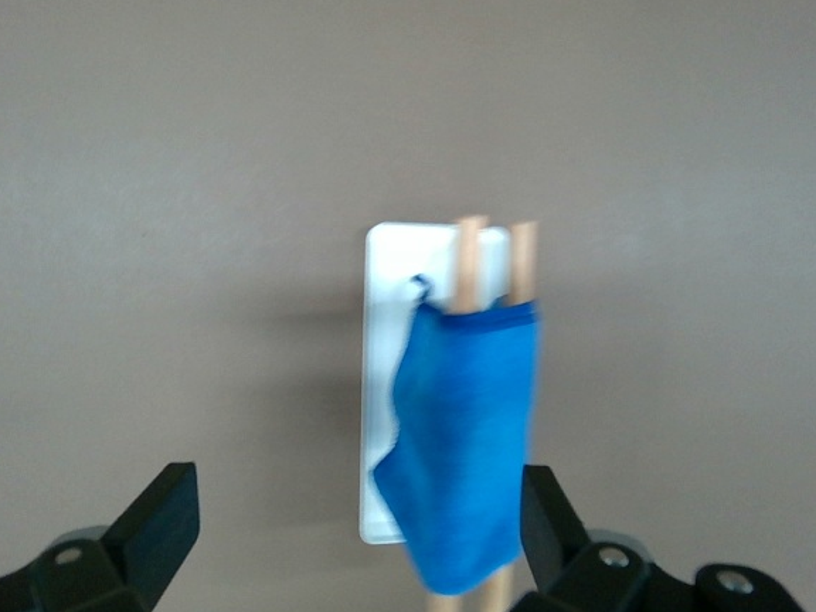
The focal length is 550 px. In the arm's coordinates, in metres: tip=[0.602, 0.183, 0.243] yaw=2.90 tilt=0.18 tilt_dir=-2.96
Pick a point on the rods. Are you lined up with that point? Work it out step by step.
Rods: at (472, 248)
Spot straight below the gripper: (325, 370)
Error right in the image ≈ 0.074 m
Error up in the image ≈ 0.081 m
Image right, in the arm's axes = (cos(yaw), sin(yaw)) = (cos(2.90), sin(2.90)) = (-0.971, 0.239)
Image up, in the arm's axes = (-sin(yaw), cos(yaw)) = (-0.239, -0.971)
Move = error right × image right + error up × image up = 0.074 × (-0.971, 0.239) + 0.081 × (-0.239, -0.971) = (-0.091, -0.061) m
Target = tip + move = (0.602, 0.183) + (-0.091, -0.061) = (0.511, 0.122) m
Distance to move = √((-0.091)² + (-0.061)²) = 0.110 m
Lined up (within 0.02 m)? 0.110 ≥ 0.02, so no
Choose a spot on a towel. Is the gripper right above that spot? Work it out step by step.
Towel: at (466, 434)
Spot straight below the gripper: (325, 370)
Error right in the image ≈ 0.071 m
Error up in the image ≈ -0.018 m
Image right, in the arm's axes = (cos(yaw), sin(yaw)) = (cos(2.90), sin(2.90)) = (-0.971, 0.239)
Image up, in the arm's axes = (-sin(yaw), cos(yaw)) = (-0.239, -0.971)
Move = error right × image right + error up × image up = 0.071 × (-0.971, 0.239) + (-0.018) × (-0.239, -0.971) = (-0.065, 0.034) m
Target = tip + move = (0.602, 0.183) + (-0.065, 0.034) = (0.537, 0.217) m
Distance to move = √((-0.065)² + 0.034²) = 0.073 m
Lined up (within 0.02 m)? 0.073 ≥ 0.02, so no
